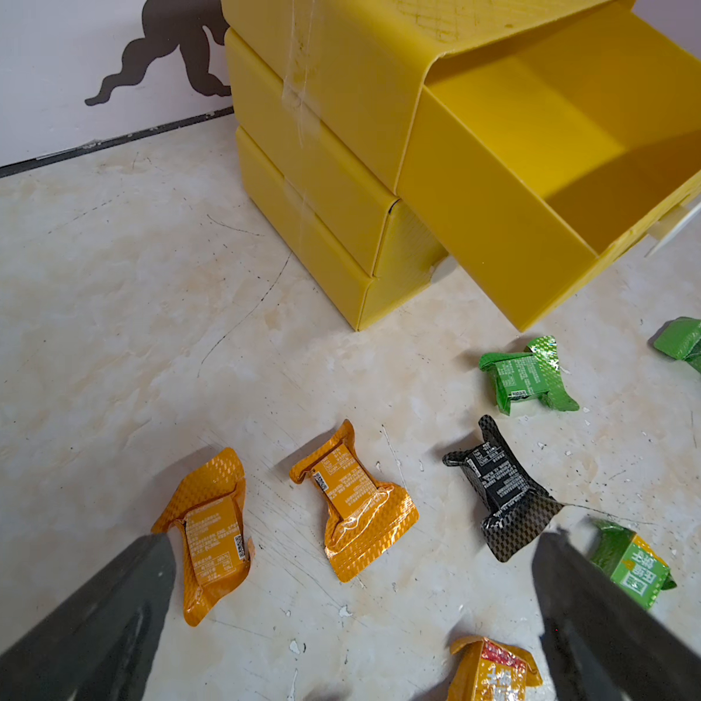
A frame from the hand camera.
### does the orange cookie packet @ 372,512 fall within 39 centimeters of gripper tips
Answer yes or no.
Yes

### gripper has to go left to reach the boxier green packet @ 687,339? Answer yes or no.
No

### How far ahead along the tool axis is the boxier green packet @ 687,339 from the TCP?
28.0 centimeters or so.

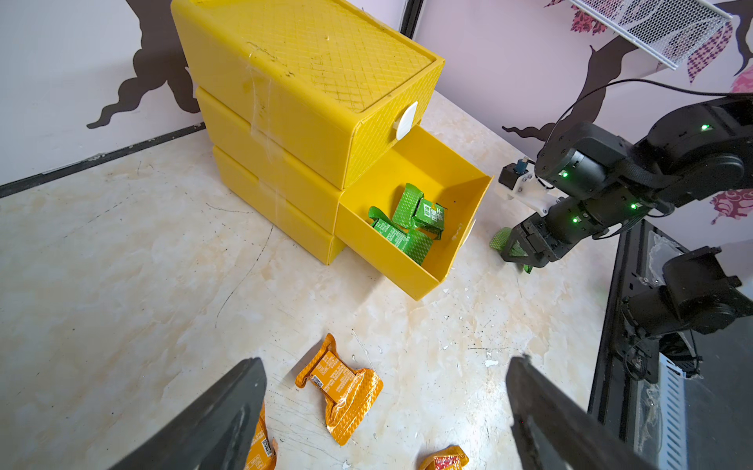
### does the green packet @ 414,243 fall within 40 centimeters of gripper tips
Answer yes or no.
Yes

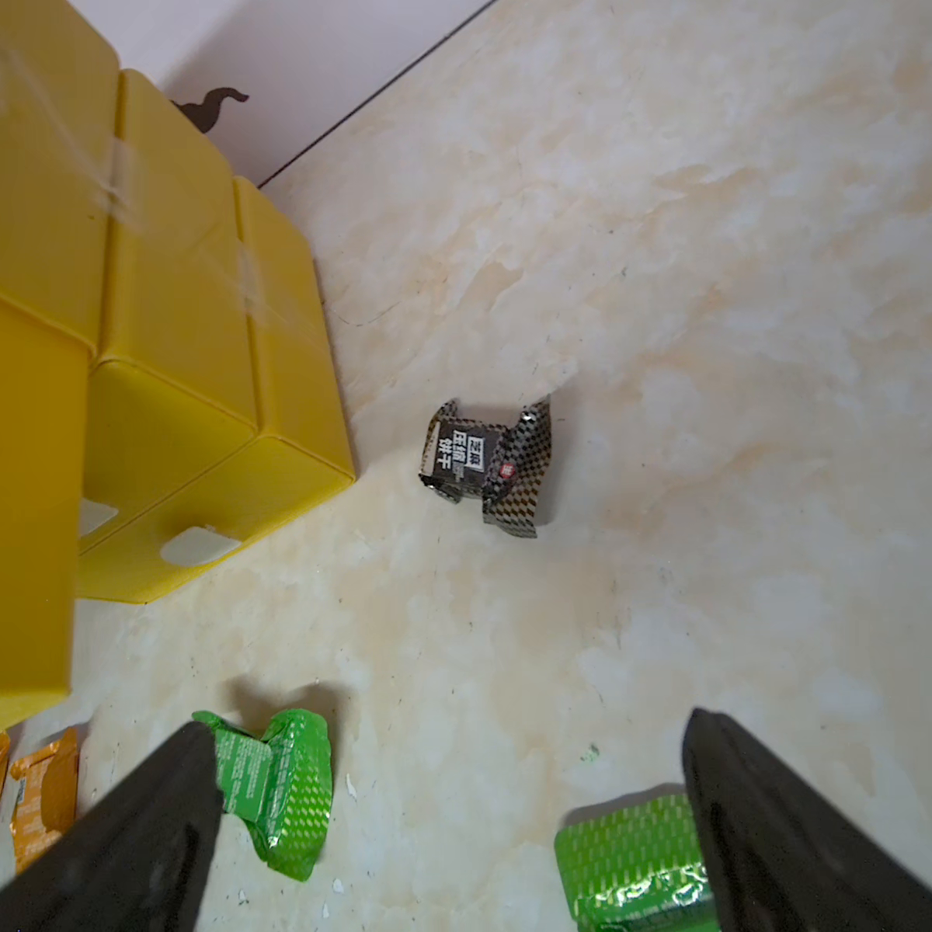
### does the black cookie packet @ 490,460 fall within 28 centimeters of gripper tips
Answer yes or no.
Yes

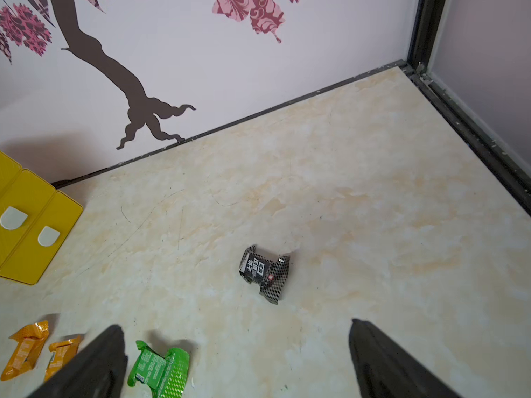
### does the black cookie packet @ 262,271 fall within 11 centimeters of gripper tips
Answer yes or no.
No

